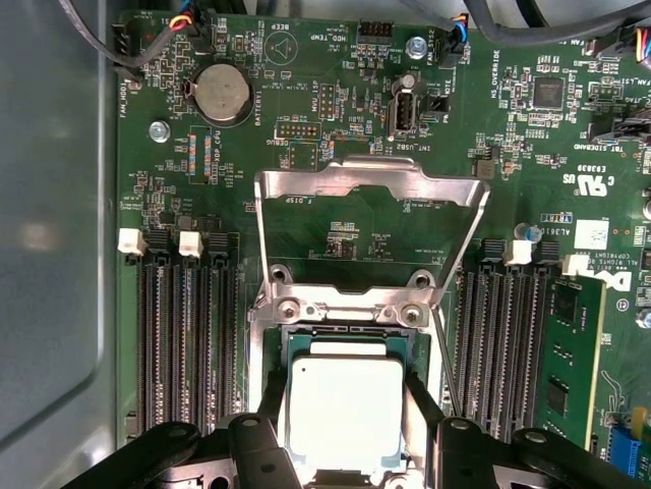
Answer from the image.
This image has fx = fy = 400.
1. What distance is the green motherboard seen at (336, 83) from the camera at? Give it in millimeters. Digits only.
153
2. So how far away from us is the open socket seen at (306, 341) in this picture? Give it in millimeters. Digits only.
155
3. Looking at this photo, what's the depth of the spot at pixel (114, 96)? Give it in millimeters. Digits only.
150
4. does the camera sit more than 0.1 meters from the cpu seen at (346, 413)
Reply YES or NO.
YES
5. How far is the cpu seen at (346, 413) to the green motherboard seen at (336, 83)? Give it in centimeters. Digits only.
12.6
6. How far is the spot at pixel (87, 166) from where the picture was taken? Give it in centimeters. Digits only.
14.0
